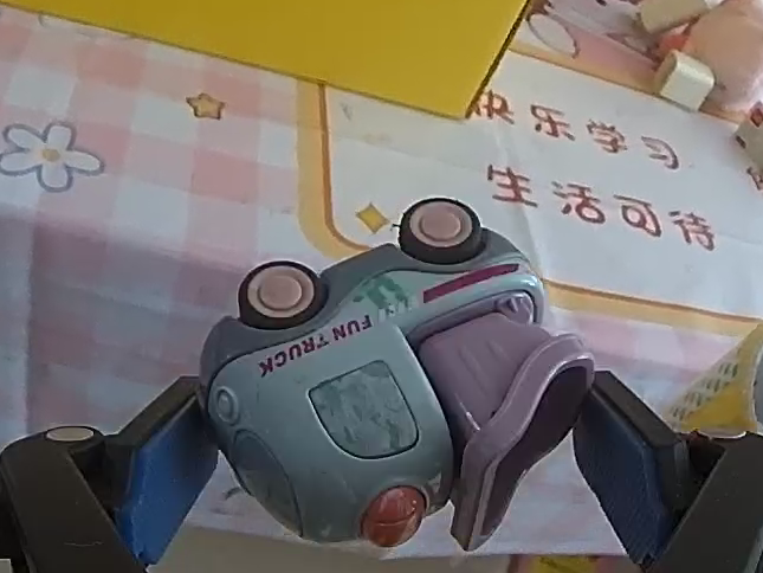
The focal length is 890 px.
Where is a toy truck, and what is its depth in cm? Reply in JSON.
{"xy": [367, 404], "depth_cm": 11.9}
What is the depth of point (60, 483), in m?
0.09
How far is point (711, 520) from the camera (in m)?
0.08
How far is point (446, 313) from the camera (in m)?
0.13
